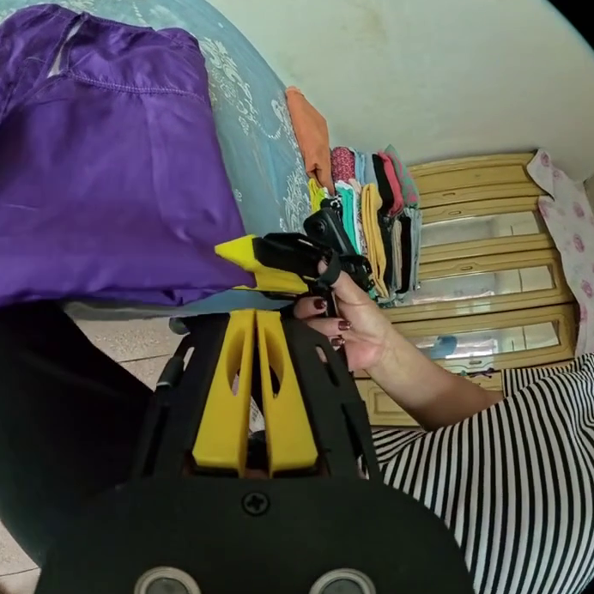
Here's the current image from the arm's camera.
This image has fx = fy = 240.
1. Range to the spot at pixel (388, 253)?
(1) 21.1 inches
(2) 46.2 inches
(2)
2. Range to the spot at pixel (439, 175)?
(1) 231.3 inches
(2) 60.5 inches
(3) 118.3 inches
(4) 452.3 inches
(2)
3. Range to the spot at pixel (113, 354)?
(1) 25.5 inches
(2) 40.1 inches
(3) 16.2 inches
(1)
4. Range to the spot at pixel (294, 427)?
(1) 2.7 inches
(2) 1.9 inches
(1)
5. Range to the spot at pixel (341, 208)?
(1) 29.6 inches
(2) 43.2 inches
(1)
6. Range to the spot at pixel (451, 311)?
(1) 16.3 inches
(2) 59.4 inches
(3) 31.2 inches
(2)
